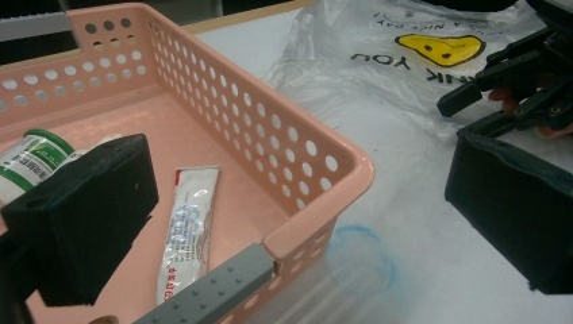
Q: Distance between point 453,18 and the basket at 323,158 please
A: ~49.8cm.
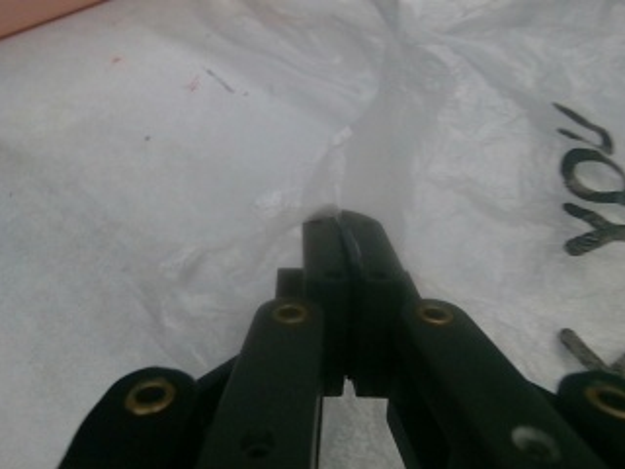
Q: Distance between the white worktop at 38,223 and point 84,110 please
A: ~6.0cm.
